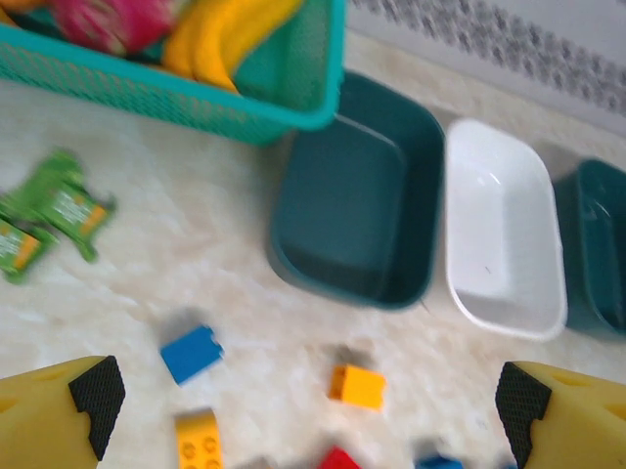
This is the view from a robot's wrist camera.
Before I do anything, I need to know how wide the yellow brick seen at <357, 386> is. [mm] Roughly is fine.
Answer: 32
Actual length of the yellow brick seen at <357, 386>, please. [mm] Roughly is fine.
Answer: 48
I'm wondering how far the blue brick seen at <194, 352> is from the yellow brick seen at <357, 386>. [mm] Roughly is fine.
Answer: 146
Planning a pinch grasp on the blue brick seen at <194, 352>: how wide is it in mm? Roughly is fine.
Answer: 39
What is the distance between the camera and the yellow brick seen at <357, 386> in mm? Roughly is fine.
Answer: 344
